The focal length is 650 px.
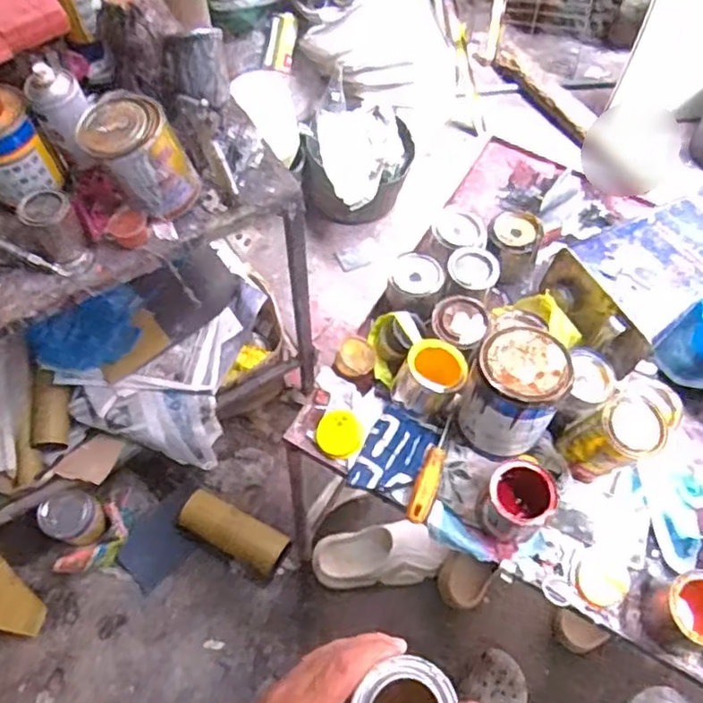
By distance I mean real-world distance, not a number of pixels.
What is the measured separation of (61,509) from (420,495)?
0.92m

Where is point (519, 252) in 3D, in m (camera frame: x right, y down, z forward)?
(0.226, -0.133, 0.872)

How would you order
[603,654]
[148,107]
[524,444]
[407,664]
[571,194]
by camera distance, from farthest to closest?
[603,654], [571,194], [148,107], [524,444], [407,664]

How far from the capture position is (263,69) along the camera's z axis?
1.62m

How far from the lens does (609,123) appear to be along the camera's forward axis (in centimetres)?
205.0

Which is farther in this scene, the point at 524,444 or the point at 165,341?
the point at 165,341

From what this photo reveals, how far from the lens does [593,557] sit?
0.73 m

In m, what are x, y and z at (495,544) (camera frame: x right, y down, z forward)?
(0.163, 0.218, 0.732)

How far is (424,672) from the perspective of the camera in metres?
0.42

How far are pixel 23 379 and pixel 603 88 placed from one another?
1.97 m

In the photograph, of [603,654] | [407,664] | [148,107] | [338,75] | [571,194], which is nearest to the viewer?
[407,664]

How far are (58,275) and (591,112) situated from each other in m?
1.86

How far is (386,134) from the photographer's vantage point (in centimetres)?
167.8

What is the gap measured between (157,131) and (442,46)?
1.34 metres

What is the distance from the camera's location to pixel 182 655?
4.384ft

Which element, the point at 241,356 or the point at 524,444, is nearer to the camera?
the point at 524,444

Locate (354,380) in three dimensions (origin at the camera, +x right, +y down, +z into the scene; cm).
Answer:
(0.4, 3.7, 83.0)

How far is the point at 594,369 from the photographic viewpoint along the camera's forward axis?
78.2cm

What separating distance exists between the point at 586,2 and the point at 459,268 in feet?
5.86

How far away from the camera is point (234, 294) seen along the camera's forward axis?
138.8cm

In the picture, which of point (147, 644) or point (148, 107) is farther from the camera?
point (147, 644)

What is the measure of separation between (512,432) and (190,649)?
96.5 centimetres

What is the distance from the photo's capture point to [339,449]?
0.77 m
